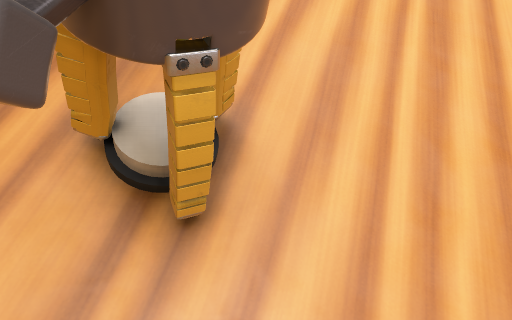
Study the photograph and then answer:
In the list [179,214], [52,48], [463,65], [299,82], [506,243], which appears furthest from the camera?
[463,65]

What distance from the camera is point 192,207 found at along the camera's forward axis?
212mm

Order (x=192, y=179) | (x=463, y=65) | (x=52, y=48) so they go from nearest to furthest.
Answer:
(x=52, y=48), (x=192, y=179), (x=463, y=65)

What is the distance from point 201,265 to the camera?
221 mm

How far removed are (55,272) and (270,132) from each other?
0.16 m

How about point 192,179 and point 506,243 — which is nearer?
point 192,179

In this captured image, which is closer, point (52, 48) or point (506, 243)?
point (52, 48)

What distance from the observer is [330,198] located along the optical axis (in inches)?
10.29

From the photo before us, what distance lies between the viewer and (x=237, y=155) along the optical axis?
27.0 cm

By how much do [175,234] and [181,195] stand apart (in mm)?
43

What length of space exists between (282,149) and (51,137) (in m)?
0.15

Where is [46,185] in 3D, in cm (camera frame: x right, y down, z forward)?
(-12.2, 1.5, 23.5)

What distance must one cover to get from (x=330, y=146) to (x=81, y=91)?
0.17 meters

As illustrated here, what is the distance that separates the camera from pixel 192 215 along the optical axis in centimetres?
22.0

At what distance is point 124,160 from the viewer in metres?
0.24

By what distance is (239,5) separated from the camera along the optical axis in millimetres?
138

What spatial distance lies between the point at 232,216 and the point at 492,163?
20.6cm

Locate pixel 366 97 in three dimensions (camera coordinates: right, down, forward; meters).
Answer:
(0.090, -0.051, 0.327)

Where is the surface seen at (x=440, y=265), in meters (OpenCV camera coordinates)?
(0.113, 0.064, 0.245)

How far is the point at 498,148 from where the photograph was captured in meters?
0.32

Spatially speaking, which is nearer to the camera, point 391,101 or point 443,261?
point 443,261

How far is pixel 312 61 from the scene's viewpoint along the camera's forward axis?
1.126 feet
